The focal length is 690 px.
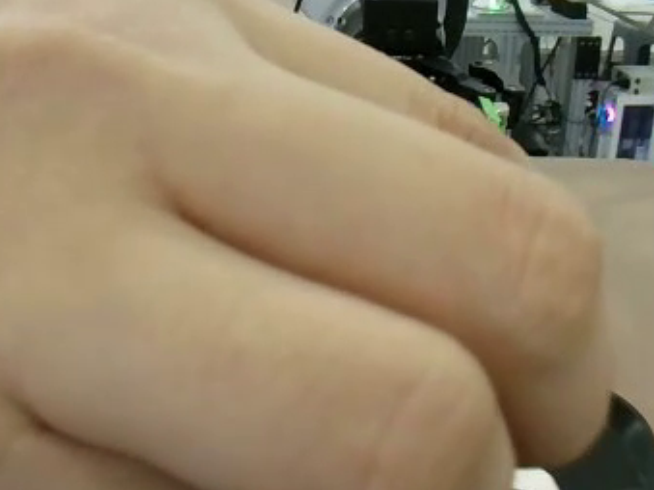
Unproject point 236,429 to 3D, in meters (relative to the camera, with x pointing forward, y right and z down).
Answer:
(0.058, -0.008, 0.016)

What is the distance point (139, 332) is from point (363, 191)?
0.97 inches

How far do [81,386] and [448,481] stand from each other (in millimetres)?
34

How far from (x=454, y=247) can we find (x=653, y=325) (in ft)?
1.658

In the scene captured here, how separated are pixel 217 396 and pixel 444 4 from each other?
533 millimetres

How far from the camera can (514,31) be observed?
7.065 ft

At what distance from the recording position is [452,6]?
0.538 meters

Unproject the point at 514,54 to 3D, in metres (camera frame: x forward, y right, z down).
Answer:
(2.257, 0.641, -0.645)

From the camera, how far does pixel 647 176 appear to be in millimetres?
748

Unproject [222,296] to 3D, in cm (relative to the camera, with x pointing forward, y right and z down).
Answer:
(6.1, -0.9, 0.5)

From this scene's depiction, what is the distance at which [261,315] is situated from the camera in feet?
0.200

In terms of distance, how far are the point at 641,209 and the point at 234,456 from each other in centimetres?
70.4

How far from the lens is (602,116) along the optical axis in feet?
7.997

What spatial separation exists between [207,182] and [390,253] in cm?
1.9

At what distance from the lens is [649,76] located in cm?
238.2

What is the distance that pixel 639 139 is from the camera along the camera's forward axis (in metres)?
2.443

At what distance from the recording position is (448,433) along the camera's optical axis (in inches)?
2.35

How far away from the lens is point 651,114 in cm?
236.7
